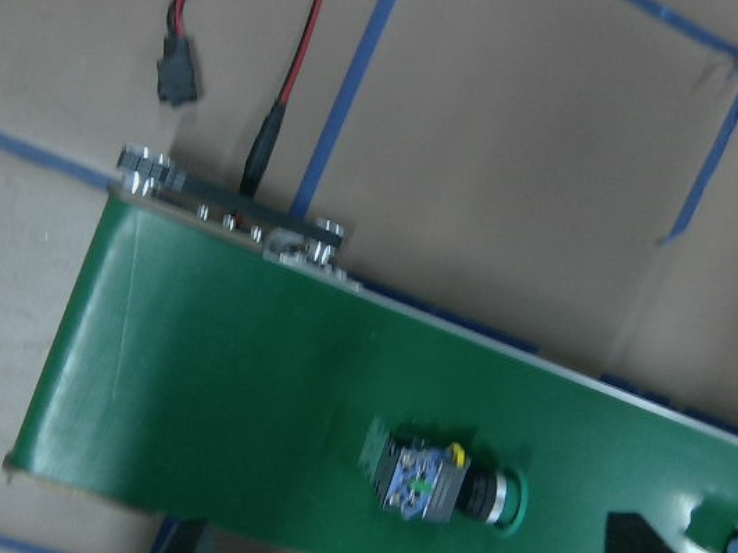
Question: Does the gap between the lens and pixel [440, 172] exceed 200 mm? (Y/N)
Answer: Y

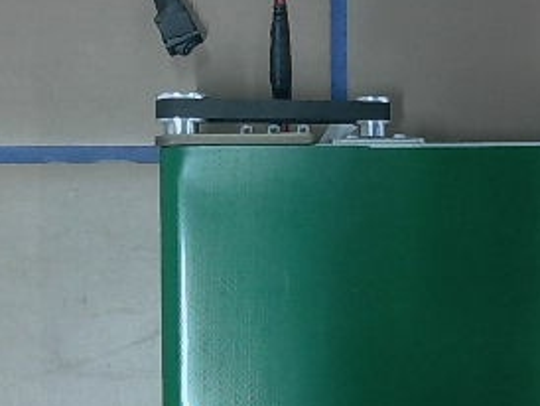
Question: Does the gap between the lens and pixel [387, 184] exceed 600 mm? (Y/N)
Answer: N

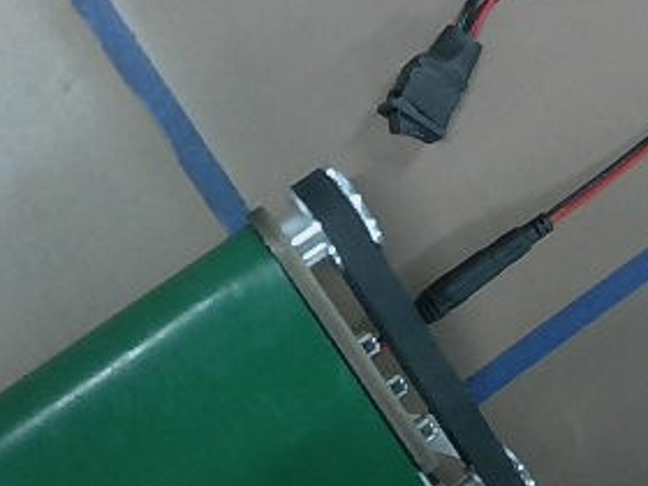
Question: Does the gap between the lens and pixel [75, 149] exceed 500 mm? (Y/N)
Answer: N

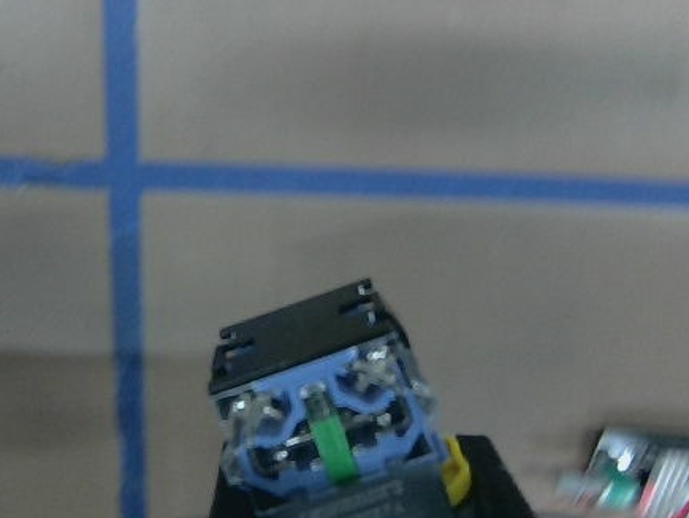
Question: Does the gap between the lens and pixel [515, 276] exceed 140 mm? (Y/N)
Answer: Y

